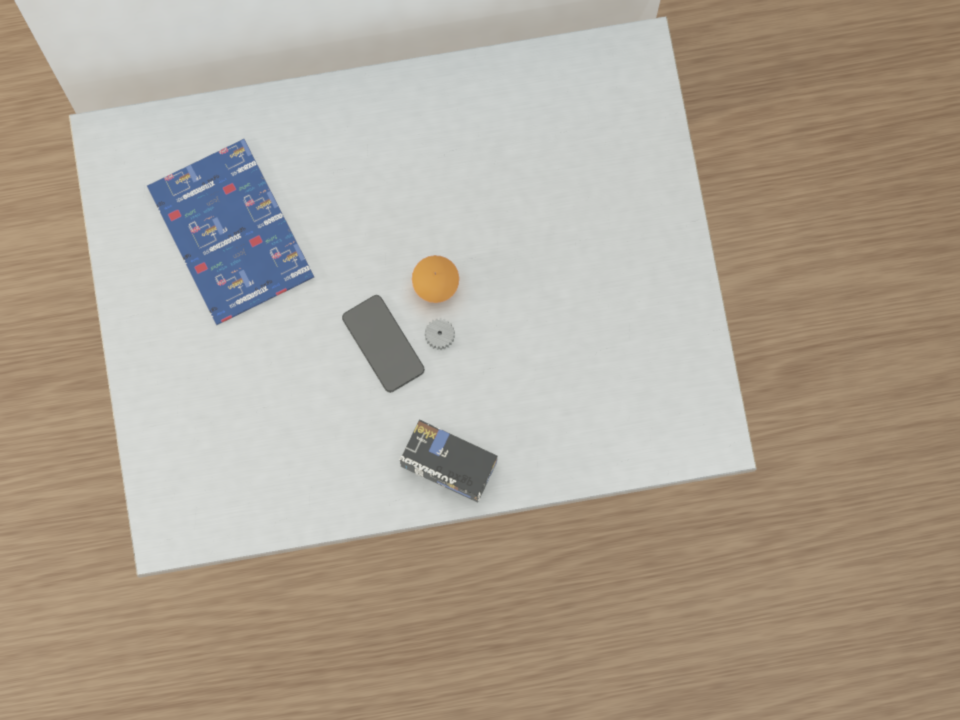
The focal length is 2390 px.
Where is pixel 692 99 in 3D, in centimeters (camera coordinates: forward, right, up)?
(472.5, 42.0, 51.5)

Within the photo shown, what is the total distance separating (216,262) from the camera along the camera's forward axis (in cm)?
368.8

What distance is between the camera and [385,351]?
3.665 metres

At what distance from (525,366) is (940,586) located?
4.141 ft

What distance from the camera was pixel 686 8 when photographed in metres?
4.761

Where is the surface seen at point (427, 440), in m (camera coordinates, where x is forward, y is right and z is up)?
(3.576, -0.079, -0.120)

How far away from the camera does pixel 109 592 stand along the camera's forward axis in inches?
178.41

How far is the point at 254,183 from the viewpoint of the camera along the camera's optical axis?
3.712m

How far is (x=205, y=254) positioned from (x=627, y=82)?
71.4cm

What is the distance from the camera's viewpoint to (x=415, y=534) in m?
4.557

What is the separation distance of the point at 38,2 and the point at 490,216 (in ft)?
2.521

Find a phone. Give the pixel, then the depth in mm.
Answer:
(383, 343), 3668 mm

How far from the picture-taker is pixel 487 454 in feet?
11.720

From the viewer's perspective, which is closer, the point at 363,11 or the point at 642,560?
the point at 363,11

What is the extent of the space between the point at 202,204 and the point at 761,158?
1411 mm

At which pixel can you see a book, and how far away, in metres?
[230,231], 3.697 metres

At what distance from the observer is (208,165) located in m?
3.717

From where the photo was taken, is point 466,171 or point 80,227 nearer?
point 466,171

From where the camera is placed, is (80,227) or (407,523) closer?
(407,523)
